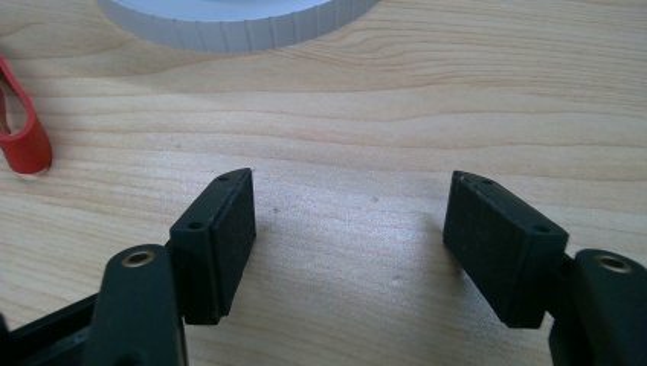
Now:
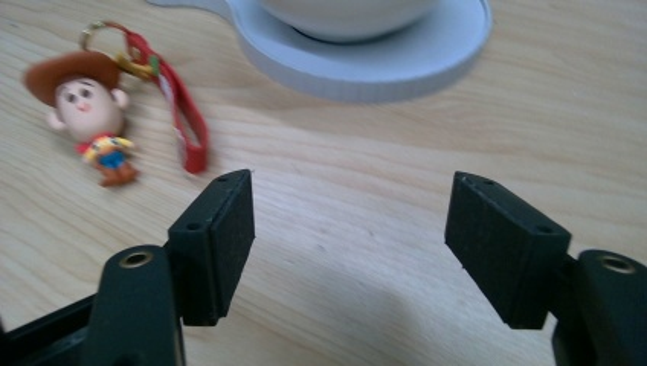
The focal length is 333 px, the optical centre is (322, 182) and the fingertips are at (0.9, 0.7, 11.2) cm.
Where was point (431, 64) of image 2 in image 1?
out of view
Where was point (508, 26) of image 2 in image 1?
out of view
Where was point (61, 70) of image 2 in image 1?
out of view
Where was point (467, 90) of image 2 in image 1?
[382, 18]
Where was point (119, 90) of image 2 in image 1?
out of view
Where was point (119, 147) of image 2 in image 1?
out of view
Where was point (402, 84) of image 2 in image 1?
[299, 17]
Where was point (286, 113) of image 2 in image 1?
[159, 77]
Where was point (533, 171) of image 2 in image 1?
[467, 100]
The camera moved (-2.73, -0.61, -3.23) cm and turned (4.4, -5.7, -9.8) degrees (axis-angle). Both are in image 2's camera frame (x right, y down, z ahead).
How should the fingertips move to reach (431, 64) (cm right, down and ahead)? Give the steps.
In image 1: out of view, so can't triangulate
Depth by eye ≈ 18.5 cm
Right of the camera = (x − centre x) × depth / focal length = (431 − 322) × 18.5 / 333 = 6.1 cm
Down from the camera = (y − centre y) × depth / focal length = (64 − 182) × 18.5 / 333 = -6.6 cm
Offset = (right, down, depth) − fingertips = (6.1, -6.6, 18.5) − (0.9, 0.7, 11.2) = (5.2, -7.3, 7.3) cm
Is that point where the fingertips would close? no
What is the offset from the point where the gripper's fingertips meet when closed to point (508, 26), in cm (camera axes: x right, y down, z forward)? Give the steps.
In image 1: out of view, so can't triangulate
Depth by eye ≈ 23.1 cm
Right of the camera ≈ 13.1 cm
Down from the camera ≈ -11.0 cm
Offset = (right, down, depth) − fingertips = (13.1, -11.0, 23.1) − (0.9, 0.7, 11.2) = (12.2, -11.7, 11.9) cm
Is that point where the fingertips would close? no
